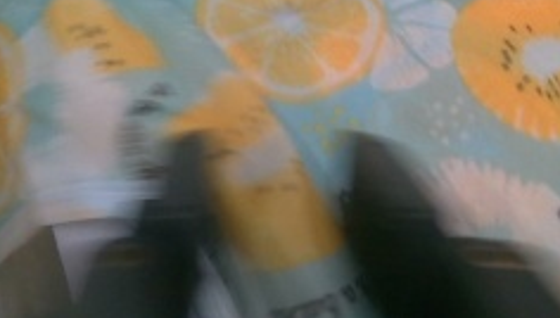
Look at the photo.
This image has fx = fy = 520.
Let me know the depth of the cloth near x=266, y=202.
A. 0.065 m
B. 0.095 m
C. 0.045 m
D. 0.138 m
B.

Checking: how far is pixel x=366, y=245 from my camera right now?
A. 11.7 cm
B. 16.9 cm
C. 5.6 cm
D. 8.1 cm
D.

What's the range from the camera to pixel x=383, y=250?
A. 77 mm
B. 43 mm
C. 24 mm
A.

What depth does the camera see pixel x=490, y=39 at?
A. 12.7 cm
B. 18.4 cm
A.

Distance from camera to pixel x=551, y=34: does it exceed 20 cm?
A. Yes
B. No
B.

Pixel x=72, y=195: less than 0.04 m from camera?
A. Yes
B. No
B.

